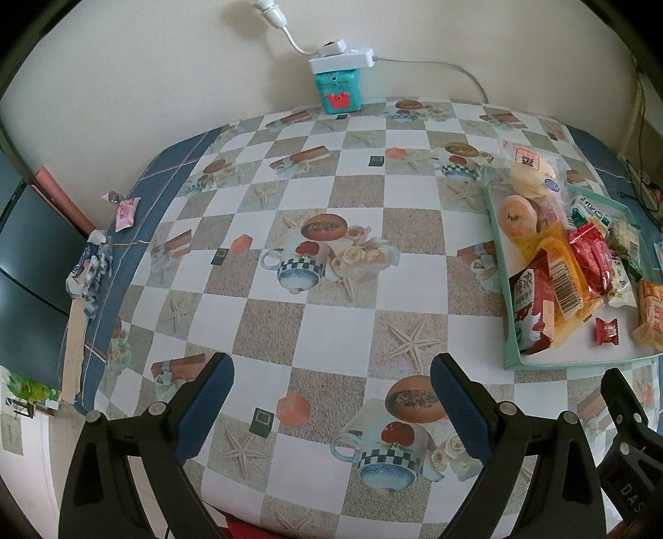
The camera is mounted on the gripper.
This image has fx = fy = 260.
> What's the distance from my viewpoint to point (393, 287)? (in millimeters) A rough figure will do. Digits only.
230
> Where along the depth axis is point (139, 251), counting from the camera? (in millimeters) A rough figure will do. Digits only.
352
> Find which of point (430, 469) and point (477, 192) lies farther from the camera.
point (477, 192)
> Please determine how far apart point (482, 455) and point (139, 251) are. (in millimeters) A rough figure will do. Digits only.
497
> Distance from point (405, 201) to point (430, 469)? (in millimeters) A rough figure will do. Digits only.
271
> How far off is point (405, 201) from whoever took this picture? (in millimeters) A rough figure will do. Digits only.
274
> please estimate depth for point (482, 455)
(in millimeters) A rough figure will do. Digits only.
57
